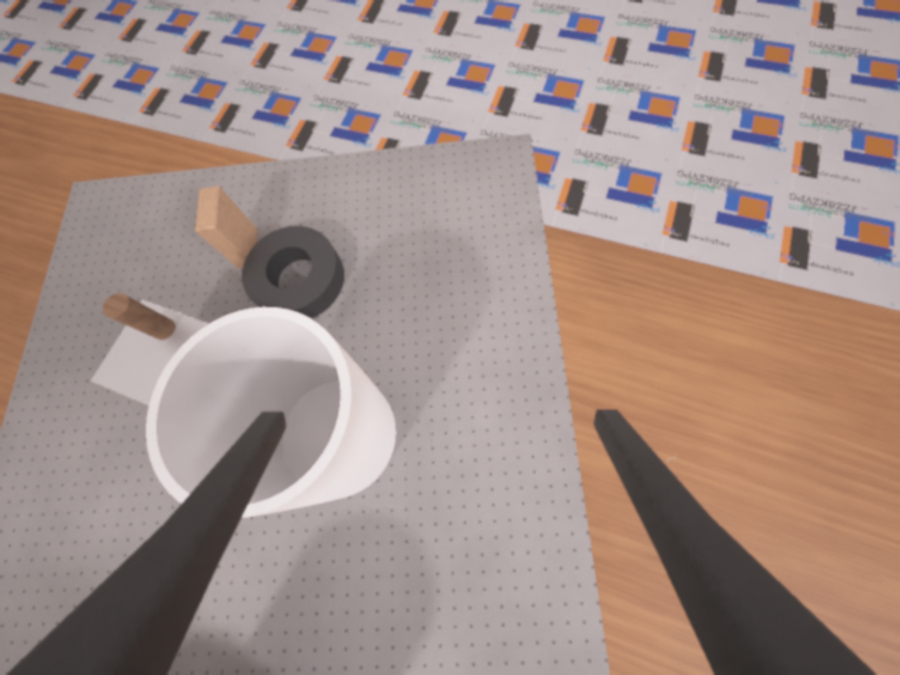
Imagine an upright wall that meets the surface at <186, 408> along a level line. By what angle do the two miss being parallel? 1 degree.
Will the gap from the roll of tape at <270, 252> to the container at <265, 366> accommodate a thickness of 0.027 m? Yes.
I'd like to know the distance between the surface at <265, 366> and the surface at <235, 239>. 0.114 m.
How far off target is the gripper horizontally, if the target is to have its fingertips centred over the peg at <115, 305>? 0.186 m.
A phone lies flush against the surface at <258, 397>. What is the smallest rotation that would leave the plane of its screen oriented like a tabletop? 87 degrees.
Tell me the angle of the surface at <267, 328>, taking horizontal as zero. 89 degrees.
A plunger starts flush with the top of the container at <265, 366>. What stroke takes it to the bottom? 0.102 m.
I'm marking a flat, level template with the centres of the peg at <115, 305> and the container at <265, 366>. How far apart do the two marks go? 0.107 m.
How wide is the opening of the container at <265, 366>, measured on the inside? 0.075 m.
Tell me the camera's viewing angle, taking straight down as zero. 20 degrees.
